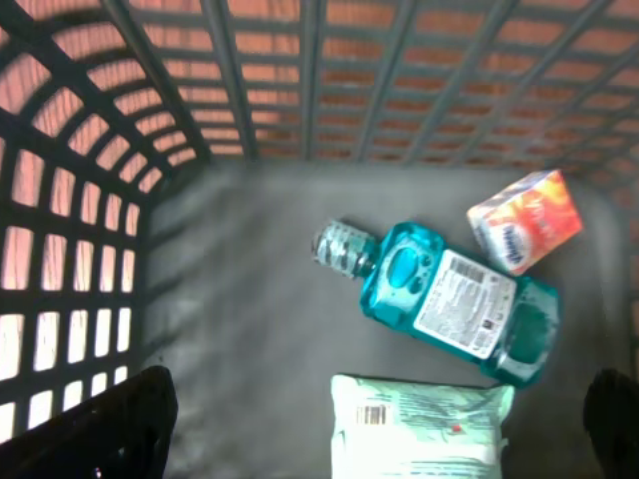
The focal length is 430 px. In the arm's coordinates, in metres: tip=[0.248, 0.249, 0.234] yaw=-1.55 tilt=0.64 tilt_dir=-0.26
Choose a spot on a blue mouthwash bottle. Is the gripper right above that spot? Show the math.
Blue mouthwash bottle: at (478, 312)
Spot straight below the gripper: (311, 334)
Gap right in the image ≈ 0.107 m
Gap up in the image ≈ 0.017 m
Image right, in the arm's axes = (cos(yaw), sin(yaw)) = (cos(-1.55), sin(-1.55)) = (0.021, -1.000)
Image up, in the arm's axes = (-sin(yaw), cos(yaw)) = (1.000, 0.021)
Move = gap right × image right + gap up × image up = 0.107 × (0.021, -1.000) + 0.017 × (1.000, 0.021) = (0.019, -0.107) m
Target = tip + move = (0.248, 0.249) + (0.019, -0.107) = (0.267, 0.142) m
Distance to move = √(0.019² + (-0.107)²) = 0.109 m
Lined up (within 0.02 m)? 0.109 ≥ 0.02, so no
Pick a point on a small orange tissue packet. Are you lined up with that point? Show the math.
Small orange tissue packet: at (526, 220)
Spot straight below the gripper: (311, 334)
Gap right in the image ≈ 0.147 m
Gap up in the image ≈ 0.082 m
Image right, in the arm's axes = (cos(yaw), sin(yaw)) = (cos(-1.55), sin(-1.55)) = (0.021, -1.000)
Image up, in the arm's axes = (-sin(yaw), cos(yaw)) = (1.000, 0.021)
Move = gap right × image right + gap up × image up = 0.147 × (0.021, -1.000) + 0.082 × (1.000, 0.021) = (0.085, -0.145) m
Target = tip + move = (0.248, 0.249) + (0.085, -0.145) = (0.333, 0.104) m
Distance to move = √(0.085² + (-0.145)²) = 0.168 m
Lined up (within 0.02 m)? 0.168 ≥ 0.02, so no
